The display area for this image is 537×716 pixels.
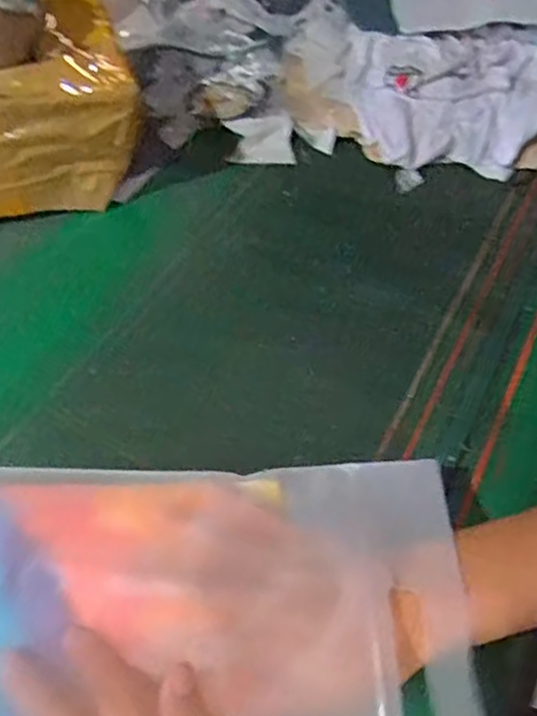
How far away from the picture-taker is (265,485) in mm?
406

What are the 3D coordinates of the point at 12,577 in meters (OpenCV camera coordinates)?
(-0.136, 0.117, 0.351)

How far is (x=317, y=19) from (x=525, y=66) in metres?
0.220

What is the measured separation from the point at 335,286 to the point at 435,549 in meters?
0.342

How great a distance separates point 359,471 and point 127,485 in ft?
0.455

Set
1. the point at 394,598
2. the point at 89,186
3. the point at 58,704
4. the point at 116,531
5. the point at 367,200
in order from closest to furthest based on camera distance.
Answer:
the point at 58,704 → the point at 394,598 → the point at 116,531 → the point at 89,186 → the point at 367,200

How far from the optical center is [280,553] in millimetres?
366

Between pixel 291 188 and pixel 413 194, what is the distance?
0.379 feet

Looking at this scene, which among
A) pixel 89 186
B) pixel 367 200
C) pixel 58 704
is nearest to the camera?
pixel 58 704

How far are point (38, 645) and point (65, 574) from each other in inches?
1.55

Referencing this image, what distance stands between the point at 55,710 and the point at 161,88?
597 millimetres

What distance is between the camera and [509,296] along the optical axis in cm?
67.1

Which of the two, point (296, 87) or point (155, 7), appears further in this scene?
point (155, 7)

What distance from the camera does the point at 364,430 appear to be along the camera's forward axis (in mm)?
676

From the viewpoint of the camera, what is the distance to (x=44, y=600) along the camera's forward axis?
345 millimetres

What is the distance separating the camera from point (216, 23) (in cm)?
79.9

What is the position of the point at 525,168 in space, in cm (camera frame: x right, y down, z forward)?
(24.5, -18.0, 67.1)

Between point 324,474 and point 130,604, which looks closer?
point 130,604

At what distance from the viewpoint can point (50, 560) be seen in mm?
361

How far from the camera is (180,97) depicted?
703 millimetres

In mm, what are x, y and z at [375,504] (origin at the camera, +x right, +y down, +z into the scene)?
(61, 83, 384)

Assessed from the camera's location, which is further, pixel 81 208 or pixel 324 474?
pixel 81 208

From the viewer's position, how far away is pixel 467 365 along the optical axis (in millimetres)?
670
